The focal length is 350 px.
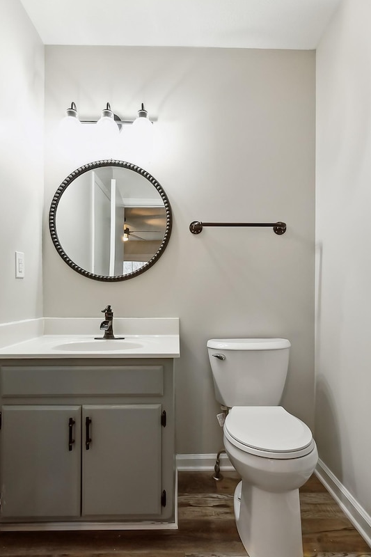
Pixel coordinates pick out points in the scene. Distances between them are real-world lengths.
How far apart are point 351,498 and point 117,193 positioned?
1864mm

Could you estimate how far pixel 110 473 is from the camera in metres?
1.38

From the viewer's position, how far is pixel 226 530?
1.42 meters

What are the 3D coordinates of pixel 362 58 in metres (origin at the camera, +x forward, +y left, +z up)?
(1.56, -0.75, 0.92)

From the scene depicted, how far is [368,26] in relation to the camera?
1502mm

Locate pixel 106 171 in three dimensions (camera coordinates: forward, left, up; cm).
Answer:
(198, 43, 58)

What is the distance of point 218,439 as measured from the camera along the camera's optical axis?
6.36 feet

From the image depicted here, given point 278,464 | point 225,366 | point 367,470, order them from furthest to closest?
point 225,366 > point 367,470 > point 278,464

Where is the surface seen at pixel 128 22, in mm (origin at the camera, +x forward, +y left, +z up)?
(1856, 286, 1275)

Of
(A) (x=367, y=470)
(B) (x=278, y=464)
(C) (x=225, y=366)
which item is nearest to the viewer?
(B) (x=278, y=464)

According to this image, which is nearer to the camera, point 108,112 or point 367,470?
point 367,470

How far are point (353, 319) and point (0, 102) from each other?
1.78 metres

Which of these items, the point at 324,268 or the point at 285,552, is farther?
the point at 324,268

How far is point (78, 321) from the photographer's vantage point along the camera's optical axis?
1.93 m

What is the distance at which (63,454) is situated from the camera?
4.52 ft

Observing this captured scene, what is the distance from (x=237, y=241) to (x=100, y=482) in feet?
4.41

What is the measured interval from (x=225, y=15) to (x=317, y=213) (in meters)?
1.08

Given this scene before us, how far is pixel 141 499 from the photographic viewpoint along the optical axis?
1.37m

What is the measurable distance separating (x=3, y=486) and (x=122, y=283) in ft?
3.50

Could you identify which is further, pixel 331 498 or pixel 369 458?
pixel 331 498

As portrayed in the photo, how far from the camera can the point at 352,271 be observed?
1594 millimetres

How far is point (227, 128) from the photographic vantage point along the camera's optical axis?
2.01m

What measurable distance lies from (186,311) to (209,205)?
1.98ft
